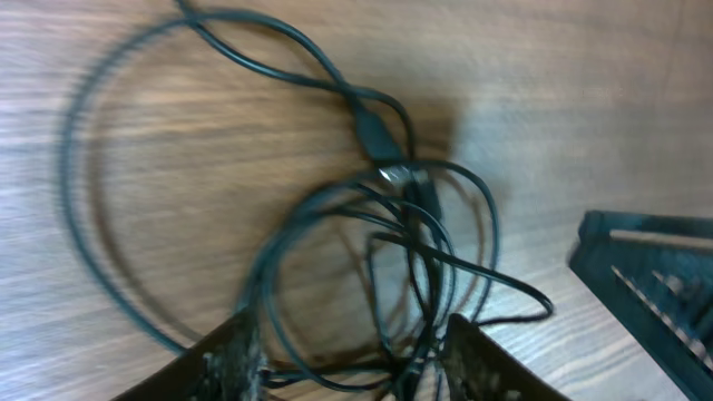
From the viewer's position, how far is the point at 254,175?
15.5 centimetres

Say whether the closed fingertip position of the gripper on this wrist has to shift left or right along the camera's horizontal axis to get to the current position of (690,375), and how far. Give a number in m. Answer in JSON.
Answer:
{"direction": "right", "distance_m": 0.111}

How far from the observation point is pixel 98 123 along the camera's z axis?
12.6cm

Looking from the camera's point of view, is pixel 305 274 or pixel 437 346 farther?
pixel 437 346

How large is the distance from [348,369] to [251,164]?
125 mm

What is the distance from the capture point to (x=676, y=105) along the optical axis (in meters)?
0.304

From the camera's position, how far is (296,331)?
0.181m

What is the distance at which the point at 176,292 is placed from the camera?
15.0cm

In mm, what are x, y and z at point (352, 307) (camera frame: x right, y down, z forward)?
(-3, 57, 193)

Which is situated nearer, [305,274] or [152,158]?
[152,158]

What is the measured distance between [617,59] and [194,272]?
0.302 metres

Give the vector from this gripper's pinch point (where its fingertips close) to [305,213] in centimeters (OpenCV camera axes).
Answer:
(-2.3, -2.8, 7.4)

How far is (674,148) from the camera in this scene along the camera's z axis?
318 mm

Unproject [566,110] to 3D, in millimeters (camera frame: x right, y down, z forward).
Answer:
(140, -60, 240)

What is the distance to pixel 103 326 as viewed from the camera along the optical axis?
0.460 feet

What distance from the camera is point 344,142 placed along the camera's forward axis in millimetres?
171

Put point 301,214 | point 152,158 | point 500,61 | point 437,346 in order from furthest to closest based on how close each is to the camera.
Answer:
point 437,346 > point 500,61 > point 301,214 > point 152,158

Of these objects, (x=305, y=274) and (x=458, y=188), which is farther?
(x=458, y=188)

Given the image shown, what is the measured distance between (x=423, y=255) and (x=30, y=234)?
173mm

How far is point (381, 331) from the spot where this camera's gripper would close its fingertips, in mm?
119

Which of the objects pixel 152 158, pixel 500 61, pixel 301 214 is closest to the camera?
pixel 152 158

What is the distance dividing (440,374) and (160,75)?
23.2 cm

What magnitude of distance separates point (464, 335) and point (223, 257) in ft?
0.366

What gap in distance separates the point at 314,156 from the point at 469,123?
94 mm

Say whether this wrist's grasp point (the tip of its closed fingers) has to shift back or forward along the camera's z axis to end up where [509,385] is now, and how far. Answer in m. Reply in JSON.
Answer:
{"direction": "back", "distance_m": 0.036}

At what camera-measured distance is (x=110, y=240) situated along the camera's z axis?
13.5 centimetres

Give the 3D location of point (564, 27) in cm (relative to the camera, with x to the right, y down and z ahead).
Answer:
(12.8, -10.8, 22.2)
